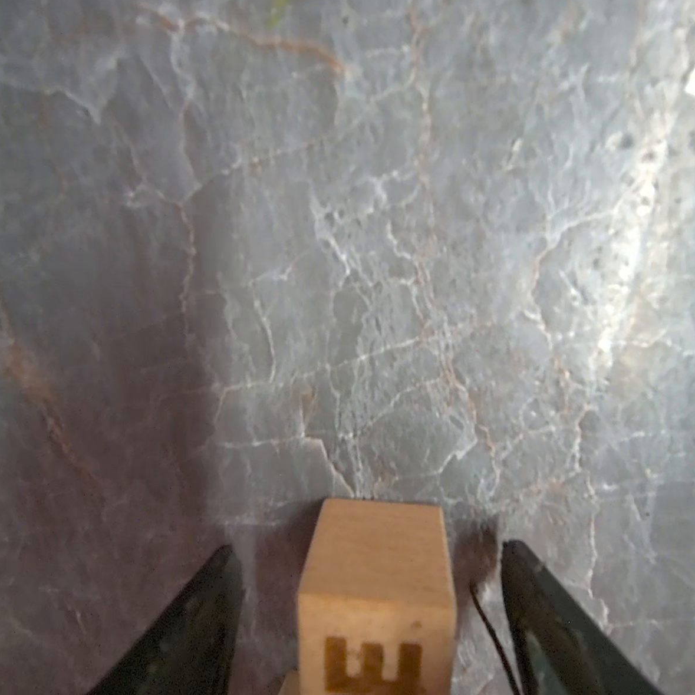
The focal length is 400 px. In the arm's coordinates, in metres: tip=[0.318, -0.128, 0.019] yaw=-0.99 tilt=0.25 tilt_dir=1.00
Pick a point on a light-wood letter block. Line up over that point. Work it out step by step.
Light-wood letter block: at (377, 612)
Spot straight below the gripper: (371, 563)
Gap right in the picture: about 0.003 m
Gap up in the picture: about 0.010 m, ignoring height (the point only appears below the landing spot because of the viewpoint)
Picture right, in the arm's axes = (cos(yaw), sin(yaw)) = (cos(-0.99), sin(-0.99)) = (0.549, -0.836)
Picture up, in the arm's axes = (-sin(yaw), cos(yaw)) = (0.836, 0.549)
Move = gap right * picture right + gap up * picture up = 0.003 * (0.549, -0.836) + 0.010 * (0.836, 0.549) = (0.010, 0.003) m
Target = tip + move = (0.318, -0.128) + (0.010, 0.003) = (0.328, -0.125) m
Length of the move = sqrt(0.010^2 + 0.003^2) = 0.010 m
Lined up before the move (within 0.02 m)? 0.010 < 0.02, so yes
